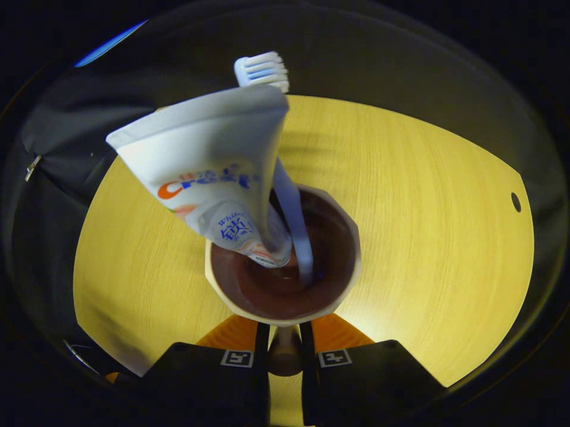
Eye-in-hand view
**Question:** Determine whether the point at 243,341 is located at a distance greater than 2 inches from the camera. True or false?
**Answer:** True.

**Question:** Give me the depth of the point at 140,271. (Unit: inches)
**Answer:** 8 inches.

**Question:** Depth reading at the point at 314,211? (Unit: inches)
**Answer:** 4 inches.

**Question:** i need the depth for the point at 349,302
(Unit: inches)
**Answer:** 7 inches.

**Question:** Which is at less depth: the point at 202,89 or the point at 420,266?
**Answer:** The point at 420,266.

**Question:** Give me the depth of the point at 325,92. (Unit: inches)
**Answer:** 11 inches.

